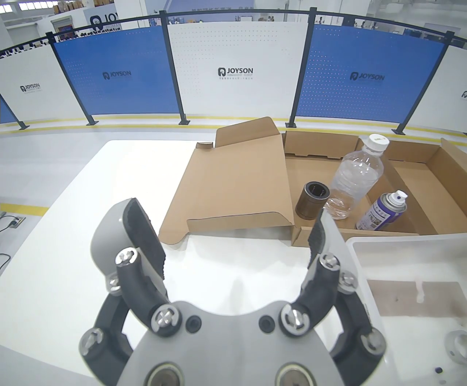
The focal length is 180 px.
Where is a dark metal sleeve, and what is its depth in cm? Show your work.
Position in the image: (311, 200)
Opposite edges: (304, 219), (320, 182)
Size in the image = √((320 − 304)² + (219 − 182)²) = 40 px
Physical size ≈ 8.2 cm
Distance from the camera = focal length × physical size / size in the image = 180 × 8.2 / 40 = 36.9 cm
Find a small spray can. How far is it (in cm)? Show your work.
Position in the image: (383, 212)
Opposite edges: (373, 203), (392, 222)
Size in the image = √((392 − 373)² + (222 − 203)²) = 27 px
Physical size ≈ 4.5 cm
Distance from the camera = focal length × physical size / size in the image = 180 × 4.5 / 27 = 30.0 cm
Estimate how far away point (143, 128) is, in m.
2.390
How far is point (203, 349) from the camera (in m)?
0.053
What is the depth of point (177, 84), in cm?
215.9
